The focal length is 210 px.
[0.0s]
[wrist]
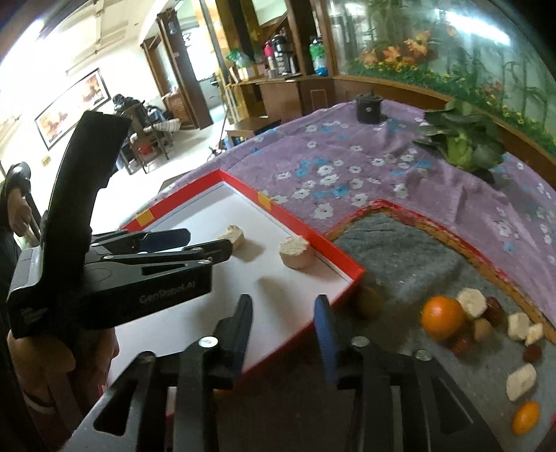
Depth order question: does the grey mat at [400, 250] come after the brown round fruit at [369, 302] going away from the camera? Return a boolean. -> true
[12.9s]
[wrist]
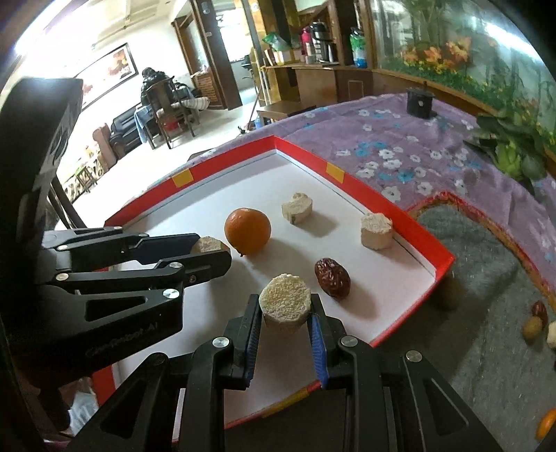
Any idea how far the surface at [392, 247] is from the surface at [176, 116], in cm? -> 331.6
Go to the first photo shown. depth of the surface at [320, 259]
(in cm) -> 18.9
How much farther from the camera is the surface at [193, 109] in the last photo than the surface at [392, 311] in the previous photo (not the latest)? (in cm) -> 251.1
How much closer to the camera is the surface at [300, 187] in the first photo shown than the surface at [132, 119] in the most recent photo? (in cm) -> 257.6
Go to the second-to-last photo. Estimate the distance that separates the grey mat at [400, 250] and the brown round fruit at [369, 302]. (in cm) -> 7.2
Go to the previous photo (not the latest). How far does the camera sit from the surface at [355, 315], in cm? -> 15.1
